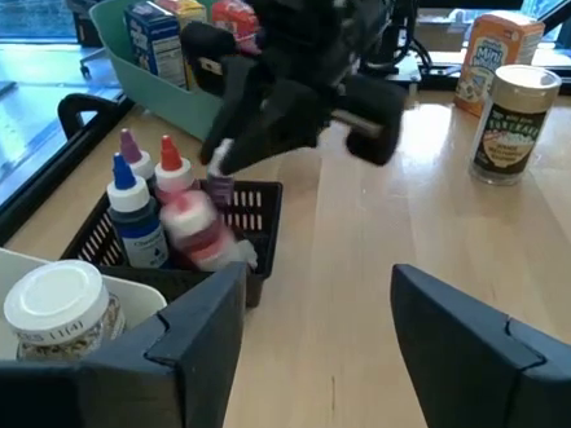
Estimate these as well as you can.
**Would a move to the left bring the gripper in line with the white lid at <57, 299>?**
yes

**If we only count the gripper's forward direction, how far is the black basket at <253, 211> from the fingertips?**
0.261 m

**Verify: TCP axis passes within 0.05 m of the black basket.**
no

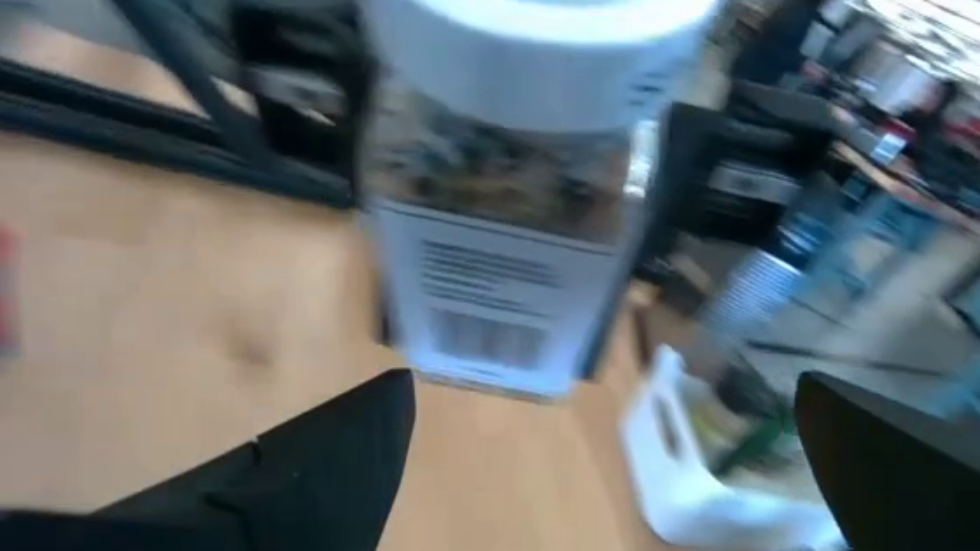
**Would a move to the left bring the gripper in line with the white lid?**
yes

